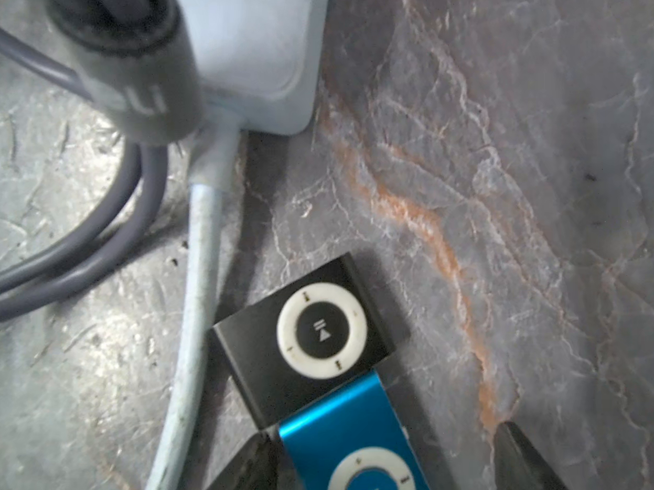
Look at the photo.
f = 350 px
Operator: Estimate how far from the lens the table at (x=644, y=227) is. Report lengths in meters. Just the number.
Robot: 0.094
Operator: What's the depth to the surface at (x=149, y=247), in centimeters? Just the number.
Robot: 10.8
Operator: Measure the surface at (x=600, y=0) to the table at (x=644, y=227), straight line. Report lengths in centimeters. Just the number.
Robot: 6.6
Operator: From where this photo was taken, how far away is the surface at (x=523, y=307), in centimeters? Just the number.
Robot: 9.7
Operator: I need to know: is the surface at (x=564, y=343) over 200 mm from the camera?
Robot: no
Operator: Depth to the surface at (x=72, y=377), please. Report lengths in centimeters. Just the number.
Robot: 10.8
